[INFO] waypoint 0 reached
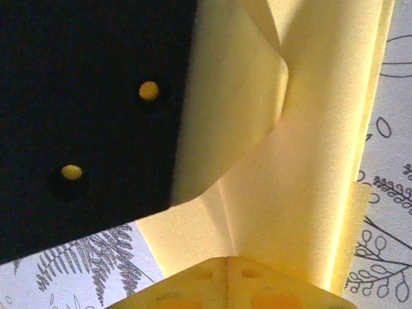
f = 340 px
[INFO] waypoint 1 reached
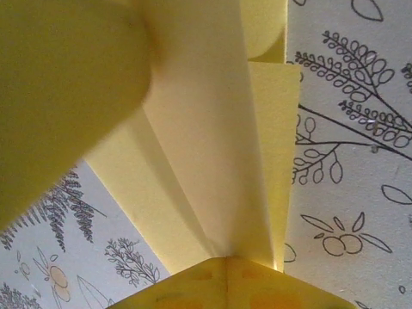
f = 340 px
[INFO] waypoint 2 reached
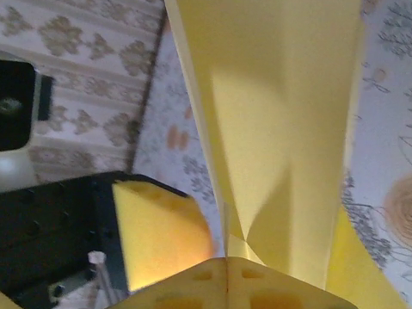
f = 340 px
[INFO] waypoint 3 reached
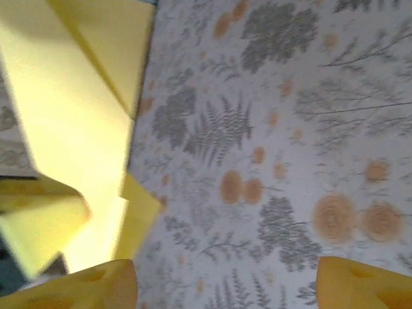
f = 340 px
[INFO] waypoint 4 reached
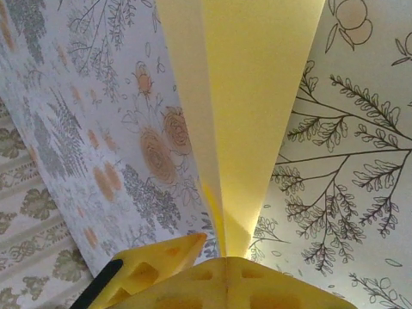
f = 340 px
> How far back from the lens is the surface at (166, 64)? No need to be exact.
177 millimetres.
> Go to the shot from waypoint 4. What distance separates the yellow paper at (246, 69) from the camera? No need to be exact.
106 millimetres.
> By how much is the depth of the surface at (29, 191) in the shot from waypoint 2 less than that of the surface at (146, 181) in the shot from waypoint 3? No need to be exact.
451 millimetres.
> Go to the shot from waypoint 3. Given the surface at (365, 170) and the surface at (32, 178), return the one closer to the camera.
The surface at (32, 178).
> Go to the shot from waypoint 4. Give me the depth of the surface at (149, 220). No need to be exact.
291 millimetres.
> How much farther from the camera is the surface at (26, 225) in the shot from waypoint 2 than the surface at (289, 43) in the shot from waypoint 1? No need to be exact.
92 millimetres.
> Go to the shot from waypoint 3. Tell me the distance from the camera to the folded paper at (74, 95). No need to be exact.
163 millimetres.
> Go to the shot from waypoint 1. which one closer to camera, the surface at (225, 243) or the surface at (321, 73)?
The surface at (321, 73).
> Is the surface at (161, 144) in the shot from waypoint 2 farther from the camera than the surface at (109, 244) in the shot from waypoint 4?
Yes.
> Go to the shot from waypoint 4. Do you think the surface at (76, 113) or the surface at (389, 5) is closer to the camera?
The surface at (389, 5).
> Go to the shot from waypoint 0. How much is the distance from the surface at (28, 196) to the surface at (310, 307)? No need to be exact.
53 millimetres.
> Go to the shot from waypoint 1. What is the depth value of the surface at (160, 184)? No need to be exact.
97 millimetres.
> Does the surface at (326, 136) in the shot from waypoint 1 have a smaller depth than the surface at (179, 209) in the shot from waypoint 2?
Yes.
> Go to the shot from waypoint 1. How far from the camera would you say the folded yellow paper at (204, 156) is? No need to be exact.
86 millimetres.
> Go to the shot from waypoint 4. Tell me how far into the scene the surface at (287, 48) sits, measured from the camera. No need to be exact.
104 millimetres.
